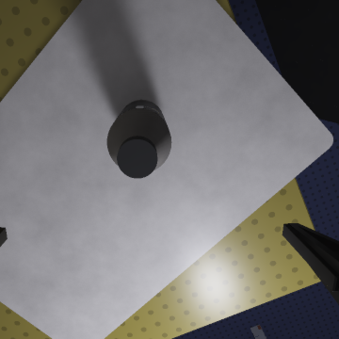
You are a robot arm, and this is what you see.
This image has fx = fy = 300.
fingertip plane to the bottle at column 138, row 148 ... 0.111 meters
